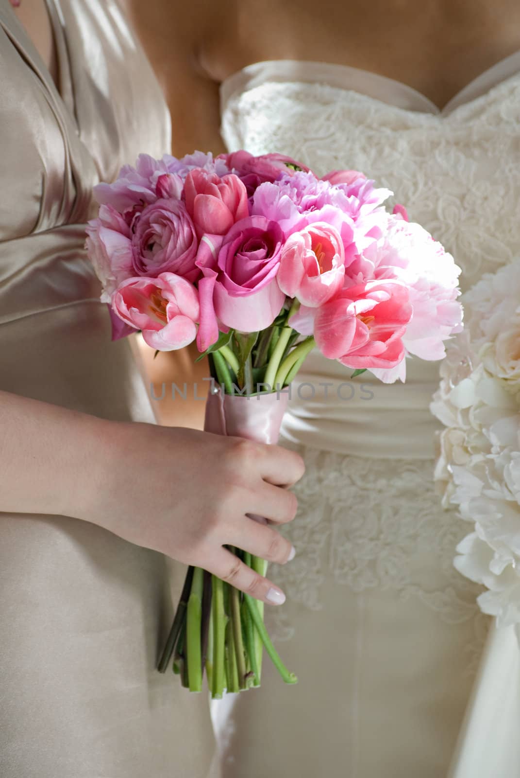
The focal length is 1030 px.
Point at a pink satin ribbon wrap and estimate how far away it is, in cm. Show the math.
Location: (247, 418)
Opposite edges: (216, 391), (275, 443)
Apparent size = sqrt((275 - 216)**2 + (443 - 391)**2) = 79 px
True size ~ 5.4 cm
Depth = focal length * true size / apparent size = 1030 * 5.4 / 79 = 70.4 cm
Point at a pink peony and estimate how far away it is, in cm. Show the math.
Location: (421, 284)
Opposite edges: (395, 216), (444, 354)
Apparent size = sqrt((444 - 395)**2 + (354 - 216)**2) = 146 px
True size ~ 9.0 cm
Depth = focal length * true size / apparent size = 1030 * 9.0 / 146 = 63.5 cm
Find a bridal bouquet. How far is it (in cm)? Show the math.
Location: (262, 322)
Opposite edges: (219, 696), (277, 155)
Apparent size = sqrt((277 - 219)**2 + (696 - 155)**2) = 544 px
True size ~ 33.1 cm
Depth = focal length * true size / apparent size = 1030 * 33.1 / 544 = 62.7 cm
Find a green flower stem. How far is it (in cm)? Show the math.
Location: (194, 631)
Opposite edges: (192, 690), (196, 567)
Apparent size = sqrt((196 - 192)**2 + (690 - 567)**2) = 123 px
True size ~ 8.6 cm
Depth = focal length * true size / apparent size = 1030 * 8.6 / 123 = 72.0 cm
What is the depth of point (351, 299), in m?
0.61
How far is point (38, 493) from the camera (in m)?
0.66
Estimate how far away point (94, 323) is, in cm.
79.4
